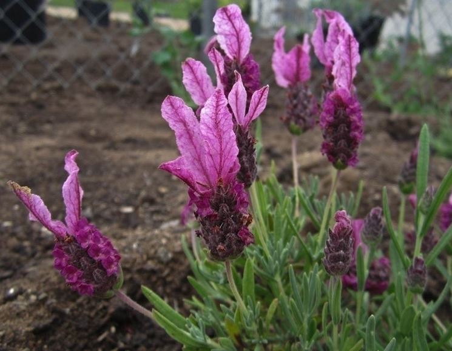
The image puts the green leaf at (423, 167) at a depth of 342mm.
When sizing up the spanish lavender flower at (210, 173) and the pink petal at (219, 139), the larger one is the spanish lavender flower.
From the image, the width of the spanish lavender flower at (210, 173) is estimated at 24mm.
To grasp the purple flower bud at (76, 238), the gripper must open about 17mm.
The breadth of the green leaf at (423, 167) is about 4mm.
